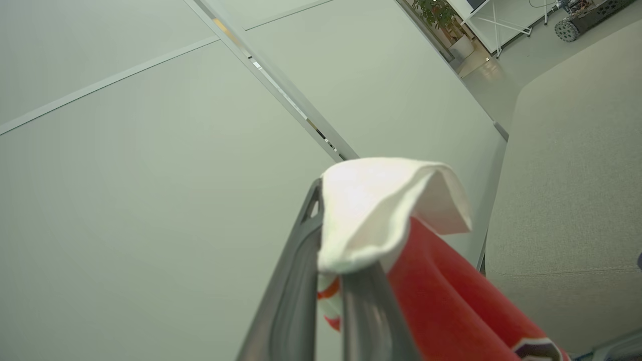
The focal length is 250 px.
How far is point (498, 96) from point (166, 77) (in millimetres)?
2263

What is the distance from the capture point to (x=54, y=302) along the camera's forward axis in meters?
0.35

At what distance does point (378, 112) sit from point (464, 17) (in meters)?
2.72

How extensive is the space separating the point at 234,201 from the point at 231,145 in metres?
0.14

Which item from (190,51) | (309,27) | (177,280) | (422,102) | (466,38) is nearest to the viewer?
(177,280)

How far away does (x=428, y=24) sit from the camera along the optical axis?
3568 mm

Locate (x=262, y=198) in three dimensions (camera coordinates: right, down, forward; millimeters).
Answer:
(-133, 60, 566)

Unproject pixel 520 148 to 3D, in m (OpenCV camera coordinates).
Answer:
(0.590, -0.070, 0.703)

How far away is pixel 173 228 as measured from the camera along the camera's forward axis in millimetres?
465

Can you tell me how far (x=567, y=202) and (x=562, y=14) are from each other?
2.69 m

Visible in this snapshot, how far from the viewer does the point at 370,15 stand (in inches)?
40.66

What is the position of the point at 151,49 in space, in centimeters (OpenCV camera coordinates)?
(-43.2, -31.6, 61.2)

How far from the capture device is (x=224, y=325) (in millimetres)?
446

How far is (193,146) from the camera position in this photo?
0.53 metres

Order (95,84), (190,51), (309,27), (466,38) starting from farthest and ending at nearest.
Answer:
1. (466,38)
2. (309,27)
3. (190,51)
4. (95,84)

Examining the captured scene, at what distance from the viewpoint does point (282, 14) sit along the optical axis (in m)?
0.81

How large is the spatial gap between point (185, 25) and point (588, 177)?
1.02 m

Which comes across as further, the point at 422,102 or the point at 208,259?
the point at 422,102

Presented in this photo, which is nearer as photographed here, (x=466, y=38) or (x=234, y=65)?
(x=234, y=65)

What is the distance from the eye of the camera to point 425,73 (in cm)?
106.4

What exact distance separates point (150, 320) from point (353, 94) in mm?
771

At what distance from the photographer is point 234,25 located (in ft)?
2.32

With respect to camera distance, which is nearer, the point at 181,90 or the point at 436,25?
the point at 181,90
